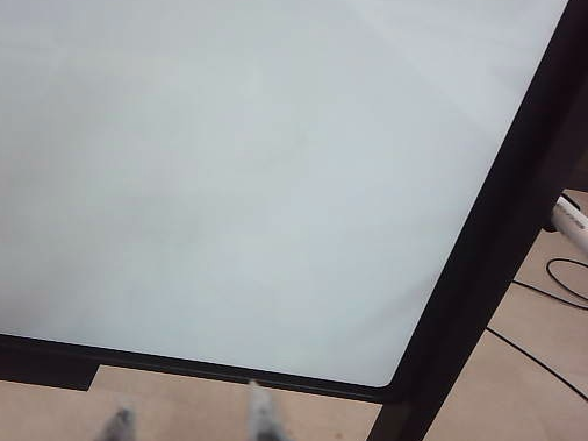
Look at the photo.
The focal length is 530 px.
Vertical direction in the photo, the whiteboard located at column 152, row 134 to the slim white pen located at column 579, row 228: down.
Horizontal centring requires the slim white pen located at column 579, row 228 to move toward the left.
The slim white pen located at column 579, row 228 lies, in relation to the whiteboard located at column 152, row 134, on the right side of it in the image.
